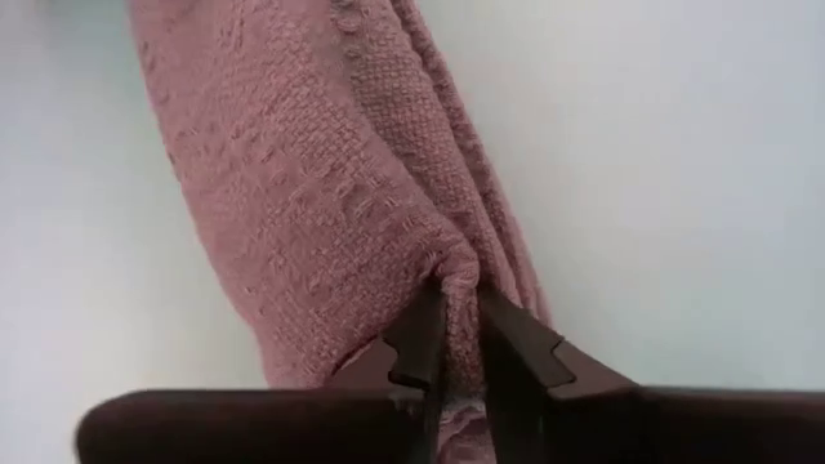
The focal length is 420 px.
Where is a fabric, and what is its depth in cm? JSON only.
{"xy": [339, 186], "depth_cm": 10.3}
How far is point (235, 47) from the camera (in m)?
0.107
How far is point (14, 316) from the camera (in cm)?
13.9
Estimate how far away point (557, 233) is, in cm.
12.1
